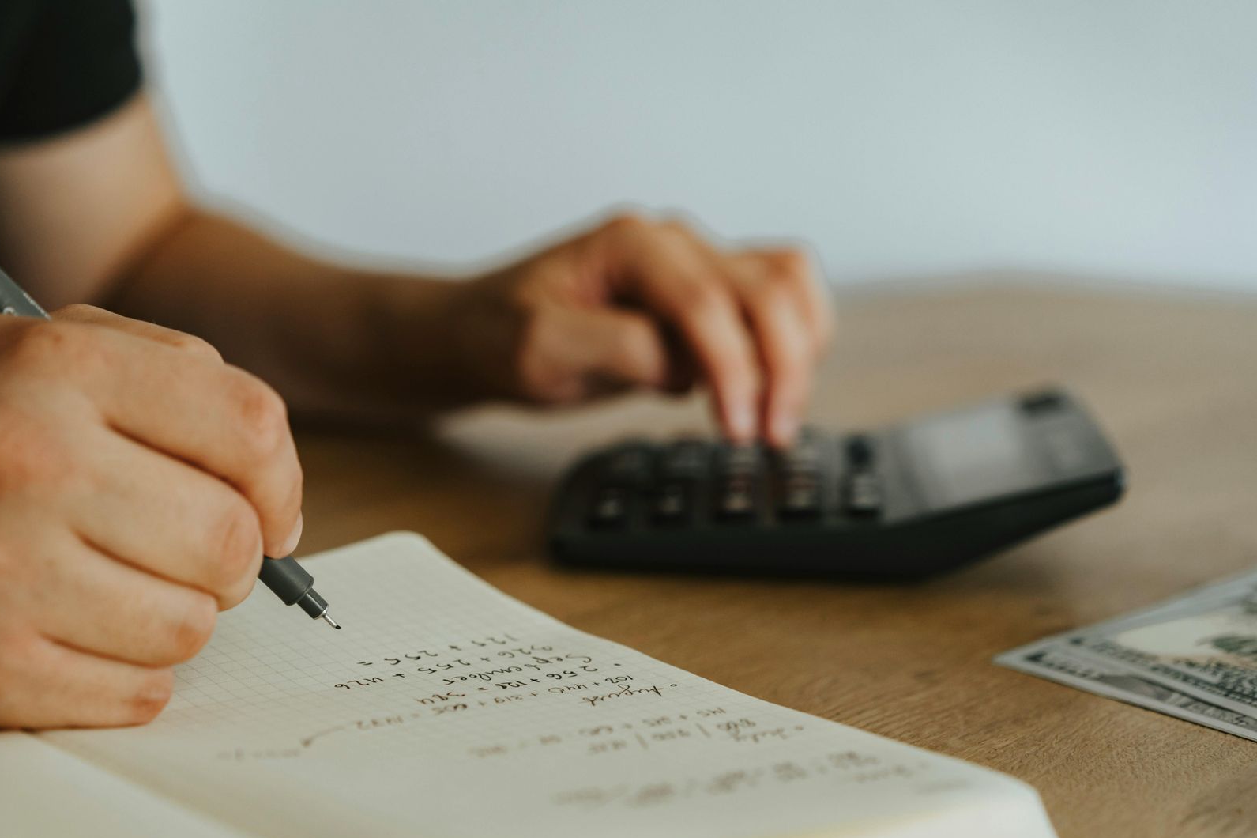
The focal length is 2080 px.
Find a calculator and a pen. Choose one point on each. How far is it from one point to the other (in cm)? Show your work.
Calculator: at (840, 493), depth ≈ 53.5 cm
Pen: at (12, 300), depth ≈ 42.3 cm
Difference across the image ≈ 19.1 cm
Depth difference = 53.5 - 42.3 = 11.2 cm
Distance = √(difference across the image² + depth difference²) = √(19.1² + 11.2²) = 22.1 cm
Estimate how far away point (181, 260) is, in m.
0.80
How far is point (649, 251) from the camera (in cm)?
62.6
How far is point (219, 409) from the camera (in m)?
0.39
